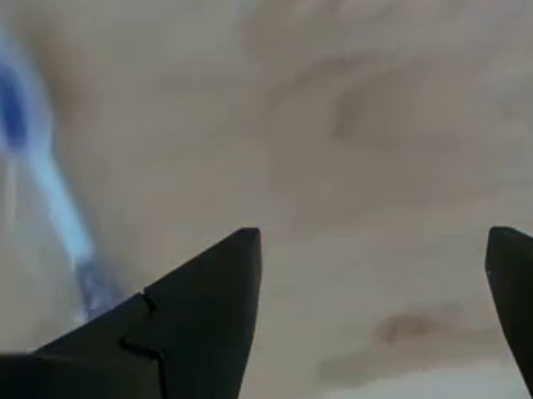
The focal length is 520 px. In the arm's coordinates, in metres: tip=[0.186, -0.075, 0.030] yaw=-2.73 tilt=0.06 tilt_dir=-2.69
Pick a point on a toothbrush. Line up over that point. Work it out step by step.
Toothbrush: pixel (7, 85)
Going straight down, the gripper lands at: (351, 171)
Gap right in the image ≈ -0.092 m
Gap up in the image ≈ 0.026 m
Image right, in the arm's axes = (cos(yaw), sin(yaw)) = (cos(-2.73), sin(-2.73)) = (-0.916, -0.400)
Image up, in the arm's axes = (-sin(yaw), cos(yaw)) = (0.400, -0.916)
Move = gap right · image right + gap up · image up = -0.092 · (-0.916, -0.400) + 0.026 · (0.400, -0.916) = (0.095, 0.013) m
Goal = tip + move = (0.186, -0.075) + (0.095, 0.013) = (0.281, -0.062) m
Length of the move = √(0.095² + 0.013²) = 0.096 m
Already lined up (within 0.02 m)? 0.096 ≥ 0.02, so no
